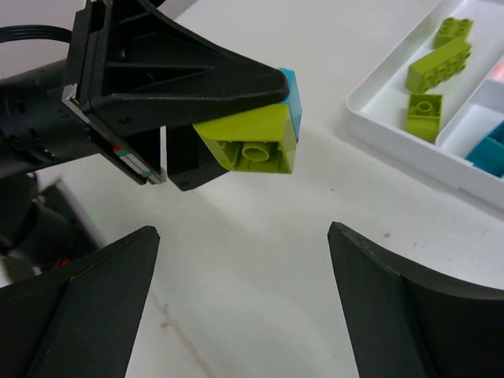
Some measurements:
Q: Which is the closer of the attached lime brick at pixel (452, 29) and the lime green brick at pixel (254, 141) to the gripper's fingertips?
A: The lime green brick
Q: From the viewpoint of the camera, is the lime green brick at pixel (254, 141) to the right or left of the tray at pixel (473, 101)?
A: Left
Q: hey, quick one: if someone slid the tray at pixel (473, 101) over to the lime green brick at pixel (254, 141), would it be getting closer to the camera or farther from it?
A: Closer
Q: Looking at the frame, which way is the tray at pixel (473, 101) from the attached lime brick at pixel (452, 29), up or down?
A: Down
